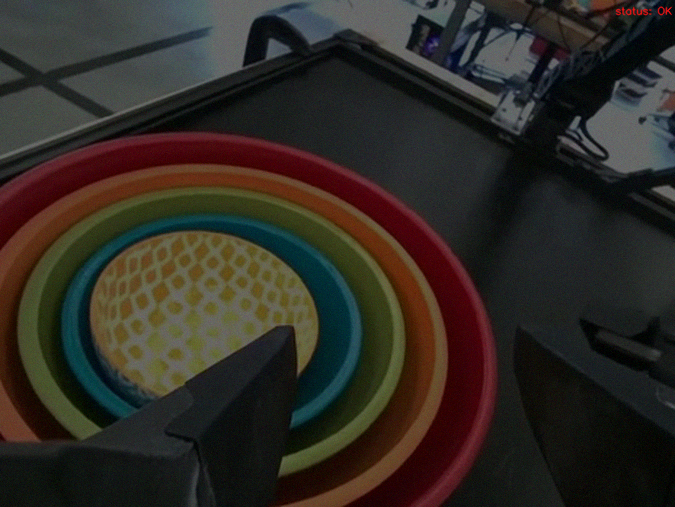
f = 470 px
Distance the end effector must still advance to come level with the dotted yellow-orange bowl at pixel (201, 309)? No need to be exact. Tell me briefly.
Close to 14 cm.
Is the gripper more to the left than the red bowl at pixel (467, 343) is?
Yes
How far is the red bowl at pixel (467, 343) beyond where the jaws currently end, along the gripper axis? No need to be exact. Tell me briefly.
Still 14 cm.
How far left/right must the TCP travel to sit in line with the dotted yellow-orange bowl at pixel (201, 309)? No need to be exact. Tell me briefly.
Approximately 10 cm left.
